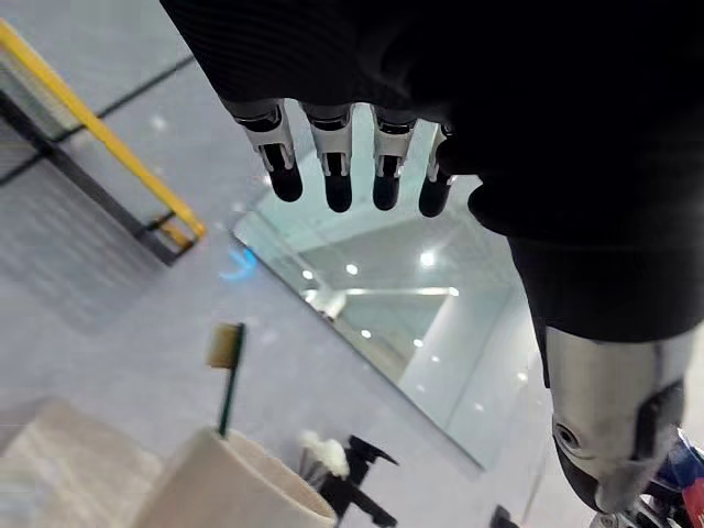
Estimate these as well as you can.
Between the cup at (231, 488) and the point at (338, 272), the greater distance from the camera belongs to the point at (338, 272).
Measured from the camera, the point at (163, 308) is 44.4 cm away.
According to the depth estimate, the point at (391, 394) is 65.6 cm from the camera.
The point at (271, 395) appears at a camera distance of 51.6 cm.
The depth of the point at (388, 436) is 64.1 cm.
